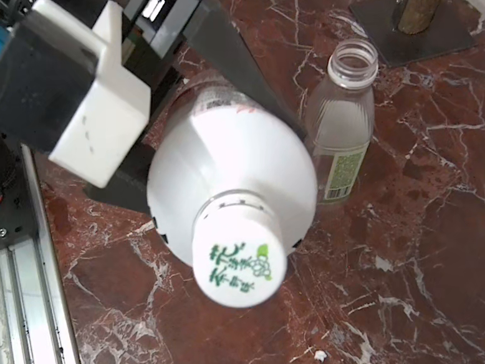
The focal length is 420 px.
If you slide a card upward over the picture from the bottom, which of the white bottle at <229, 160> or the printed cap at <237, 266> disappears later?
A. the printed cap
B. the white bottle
B
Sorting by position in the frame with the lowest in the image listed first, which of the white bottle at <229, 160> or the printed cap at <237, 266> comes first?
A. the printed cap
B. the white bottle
A
